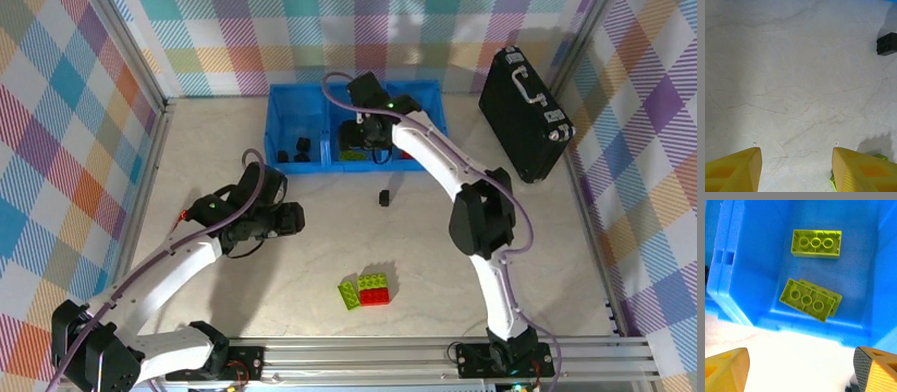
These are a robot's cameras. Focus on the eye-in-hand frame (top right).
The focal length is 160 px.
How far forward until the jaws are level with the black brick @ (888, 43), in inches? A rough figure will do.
Still 9 inches.
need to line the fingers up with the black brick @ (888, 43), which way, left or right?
That's right.
